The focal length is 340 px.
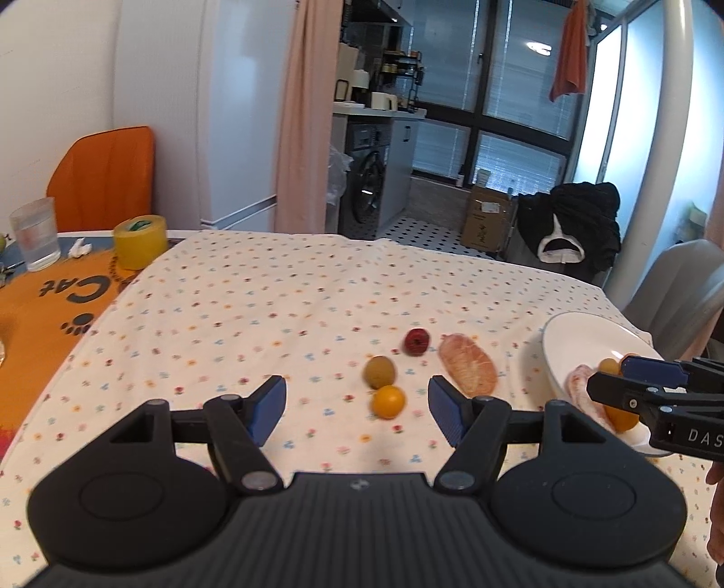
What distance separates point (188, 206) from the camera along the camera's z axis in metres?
0.864

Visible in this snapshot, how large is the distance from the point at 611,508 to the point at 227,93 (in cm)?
101.4

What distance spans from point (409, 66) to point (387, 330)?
2.670 m

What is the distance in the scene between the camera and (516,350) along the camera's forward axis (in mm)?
326

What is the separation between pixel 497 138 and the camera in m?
2.306

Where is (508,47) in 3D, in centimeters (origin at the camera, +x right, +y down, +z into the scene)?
(116.2, -199.0, 186.5)

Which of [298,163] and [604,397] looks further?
[298,163]

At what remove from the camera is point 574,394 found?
24.9 centimetres

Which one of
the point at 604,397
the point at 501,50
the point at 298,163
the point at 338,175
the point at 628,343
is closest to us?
the point at 604,397

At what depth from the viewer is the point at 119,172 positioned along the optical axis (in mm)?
749

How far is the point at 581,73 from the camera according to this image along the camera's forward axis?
126.1 cm

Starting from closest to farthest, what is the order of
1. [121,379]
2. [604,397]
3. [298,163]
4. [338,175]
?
[604,397]
[121,379]
[298,163]
[338,175]

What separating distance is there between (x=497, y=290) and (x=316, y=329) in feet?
0.862

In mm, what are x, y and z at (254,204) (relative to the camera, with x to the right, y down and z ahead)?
(-343, -325, 1045)

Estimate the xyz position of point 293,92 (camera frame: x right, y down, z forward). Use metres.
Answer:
(-0.217, -0.697, 0.944)

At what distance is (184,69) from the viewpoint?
657 millimetres

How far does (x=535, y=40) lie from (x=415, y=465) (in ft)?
9.665

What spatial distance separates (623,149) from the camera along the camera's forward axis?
114.9 centimetres

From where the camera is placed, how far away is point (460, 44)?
203.1cm

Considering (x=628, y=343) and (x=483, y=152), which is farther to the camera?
(x=483, y=152)

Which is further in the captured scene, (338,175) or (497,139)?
(497,139)

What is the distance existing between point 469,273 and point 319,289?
22.0 centimetres

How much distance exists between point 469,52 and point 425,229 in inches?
61.84
